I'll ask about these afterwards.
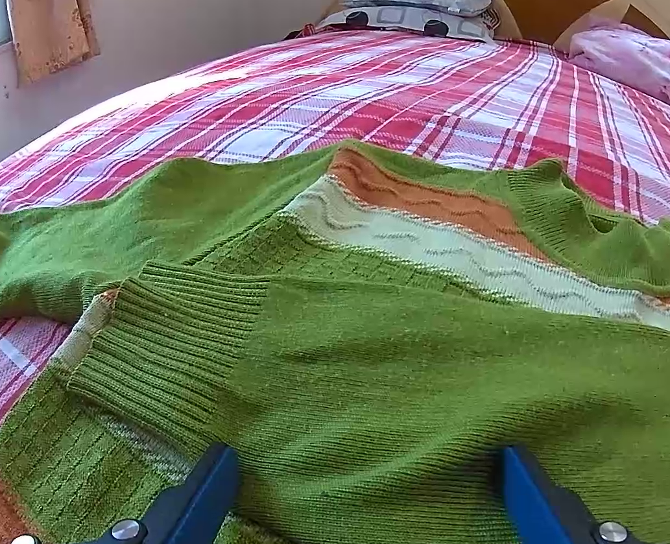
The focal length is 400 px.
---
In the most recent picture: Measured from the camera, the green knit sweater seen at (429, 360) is 0.131 m away.
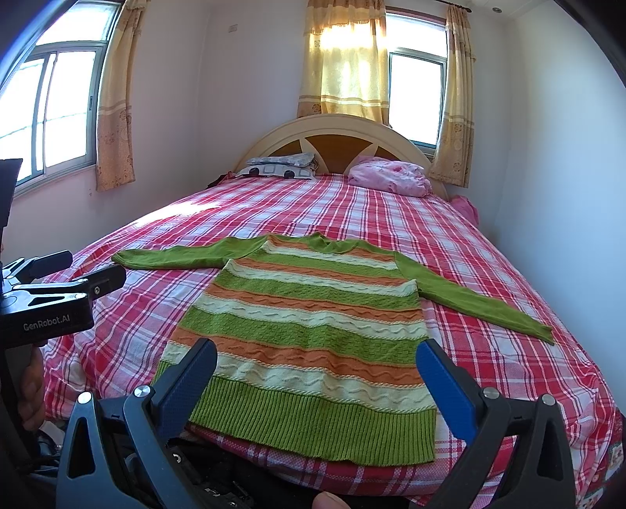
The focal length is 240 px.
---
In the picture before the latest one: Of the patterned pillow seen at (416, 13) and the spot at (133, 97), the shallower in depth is the spot at (133, 97).
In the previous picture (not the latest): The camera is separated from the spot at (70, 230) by 0.246 m.
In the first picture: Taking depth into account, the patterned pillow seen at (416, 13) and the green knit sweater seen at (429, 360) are 1.381 m apart.
